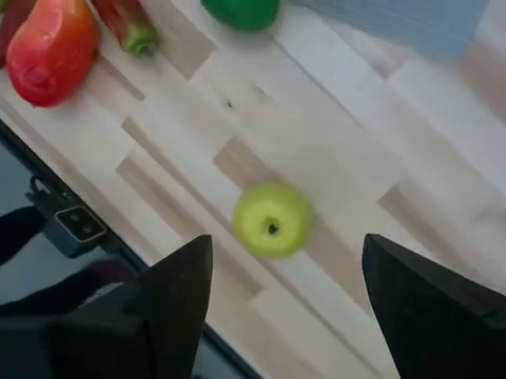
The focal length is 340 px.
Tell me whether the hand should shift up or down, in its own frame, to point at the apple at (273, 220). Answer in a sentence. In the gripper's frame, the vertical direction toward the apple at (273, 220) is down.
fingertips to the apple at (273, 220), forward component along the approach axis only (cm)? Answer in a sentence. In the pointing direction, the distance still to close between the jaws and the apple at (273, 220) is 17.5 cm.
